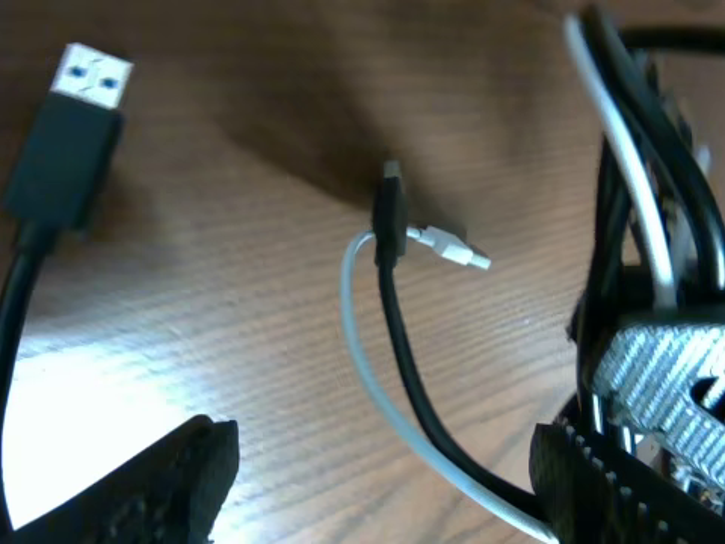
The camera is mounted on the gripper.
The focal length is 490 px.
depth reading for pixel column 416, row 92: 162 mm.
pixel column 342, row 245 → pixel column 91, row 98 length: 79 mm.
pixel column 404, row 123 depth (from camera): 162 mm.
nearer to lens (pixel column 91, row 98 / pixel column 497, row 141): Pixel column 91, row 98.
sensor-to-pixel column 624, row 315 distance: 79 mm.
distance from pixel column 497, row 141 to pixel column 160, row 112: 123 mm.
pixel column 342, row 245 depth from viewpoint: 160 mm.
